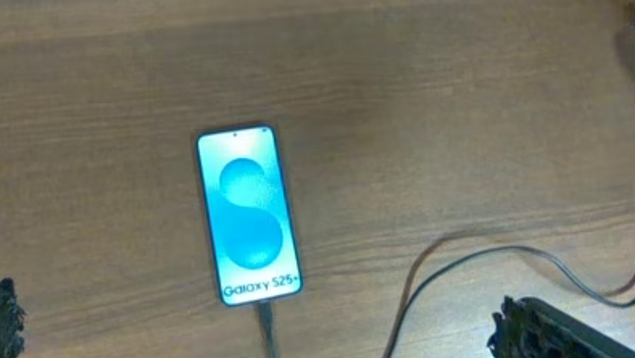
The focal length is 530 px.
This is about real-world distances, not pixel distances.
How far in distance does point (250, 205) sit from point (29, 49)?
0.257 meters

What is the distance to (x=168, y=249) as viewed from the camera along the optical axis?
471 mm

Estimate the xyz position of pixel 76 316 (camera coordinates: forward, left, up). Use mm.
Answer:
(443, 209, -119)

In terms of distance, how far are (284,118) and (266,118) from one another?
0.018m

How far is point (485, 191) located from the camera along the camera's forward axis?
1.845 feet

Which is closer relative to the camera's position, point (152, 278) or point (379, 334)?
point (152, 278)

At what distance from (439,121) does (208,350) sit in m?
0.322

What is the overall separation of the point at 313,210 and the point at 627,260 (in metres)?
0.347

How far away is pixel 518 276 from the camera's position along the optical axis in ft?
1.827

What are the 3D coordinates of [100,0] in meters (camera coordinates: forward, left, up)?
(0.487, 0.214, 0.176)

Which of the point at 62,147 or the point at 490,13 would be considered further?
the point at 490,13

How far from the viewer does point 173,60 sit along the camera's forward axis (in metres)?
0.498

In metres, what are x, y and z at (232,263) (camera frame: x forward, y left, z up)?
(0.478, 0.078, -0.076)

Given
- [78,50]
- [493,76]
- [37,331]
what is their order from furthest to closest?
[493,76] → [78,50] → [37,331]

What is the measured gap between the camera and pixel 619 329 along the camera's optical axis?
578mm

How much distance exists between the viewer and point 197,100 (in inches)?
19.62

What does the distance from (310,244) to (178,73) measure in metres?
0.209

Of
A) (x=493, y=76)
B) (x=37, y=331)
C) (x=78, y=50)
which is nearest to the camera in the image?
(x=37, y=331)

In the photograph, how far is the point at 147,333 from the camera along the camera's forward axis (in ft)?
1.500

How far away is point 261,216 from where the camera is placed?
1.607 ft

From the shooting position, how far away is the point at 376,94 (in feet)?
1.796

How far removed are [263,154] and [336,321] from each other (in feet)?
0.558

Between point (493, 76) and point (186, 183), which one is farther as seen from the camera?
point (493, 76)
